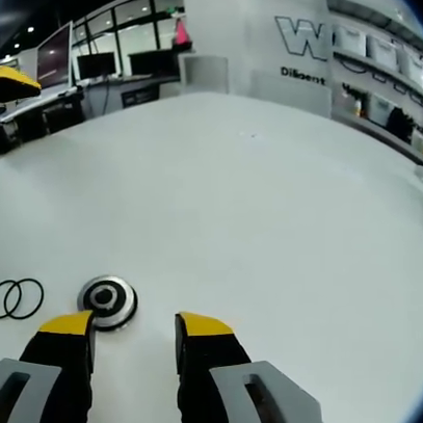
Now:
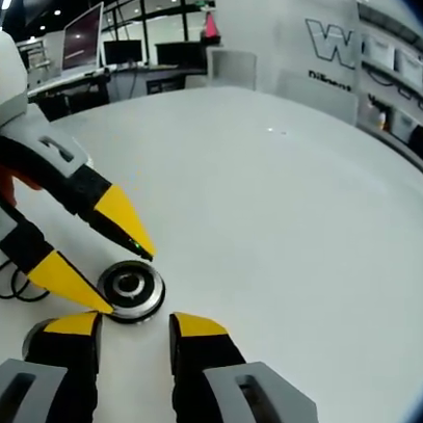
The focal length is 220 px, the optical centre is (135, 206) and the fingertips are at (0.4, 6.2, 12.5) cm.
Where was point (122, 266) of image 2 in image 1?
[97, 282]
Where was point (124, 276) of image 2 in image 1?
[99, 290]
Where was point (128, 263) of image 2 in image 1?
[102, 278]
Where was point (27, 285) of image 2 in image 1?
[18, 303]
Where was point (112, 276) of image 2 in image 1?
[89, 291]
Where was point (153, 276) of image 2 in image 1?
[124, 289]
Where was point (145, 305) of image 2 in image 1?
[119, 315]
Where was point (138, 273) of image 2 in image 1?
[111, 287]
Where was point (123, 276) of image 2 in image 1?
[98, 291]
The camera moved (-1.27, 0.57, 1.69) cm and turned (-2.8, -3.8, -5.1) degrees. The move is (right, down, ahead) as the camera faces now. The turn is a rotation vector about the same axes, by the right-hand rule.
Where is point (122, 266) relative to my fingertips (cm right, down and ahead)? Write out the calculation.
In image 1: (97, 282)
Lens distortion: too large to triangulate
Depth ≈ 14.1 cm
Right of the camera ≈ -0.9 cm
Down from the camera ≈ 4.0 cm
Offset = (right, down, depth) - fingertips = (-0.9, 4.0, 14.1) - (0.4, 6.2, 12.5) = (-1.3, -2.2, 1.6) cm
Between the fingers? no
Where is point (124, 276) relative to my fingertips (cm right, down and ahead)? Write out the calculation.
In image 1: (99, 290)
Lens distortion: too large to triangulate
Depth ≈ 13.3 cm
Right of the camera ≈ -0.7 cm
Down from the camera ≈ 4.4 cm
Offset = (right, down, depth) - fingertips = (-0.7, 4.4, 13.3) - (0.4, 6.2, 12.5) = (-1.1, -1.8, 0.8) cm
Between the fingers? maybe
